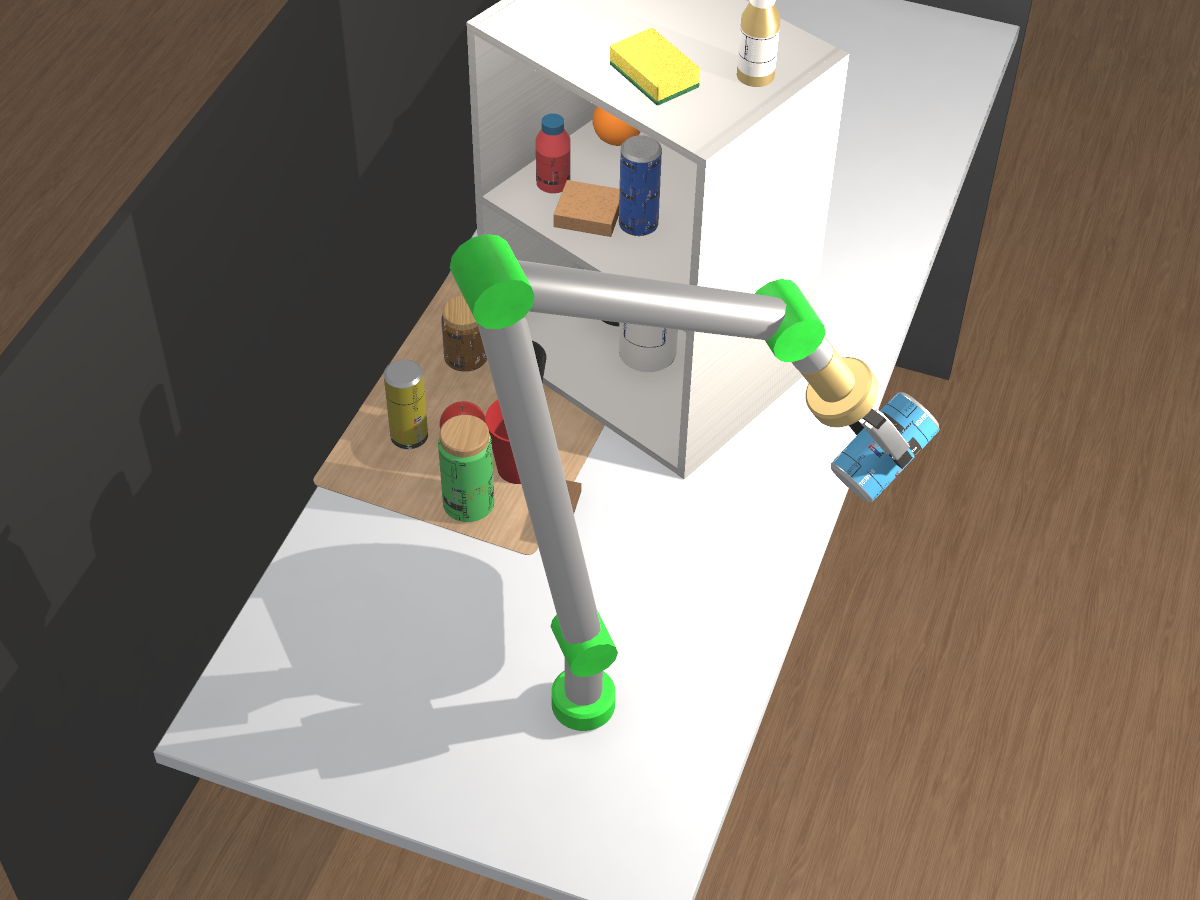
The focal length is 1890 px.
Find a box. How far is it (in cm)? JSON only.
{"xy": [587, 208], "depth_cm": 251.1}
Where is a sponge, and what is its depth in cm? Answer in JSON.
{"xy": [654, 66], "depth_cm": 225.4}
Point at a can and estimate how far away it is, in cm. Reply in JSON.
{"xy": [406, 404], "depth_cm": 257.1}
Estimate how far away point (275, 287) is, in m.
3.061
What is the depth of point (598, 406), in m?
2.686
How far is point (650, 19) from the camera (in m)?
2.364
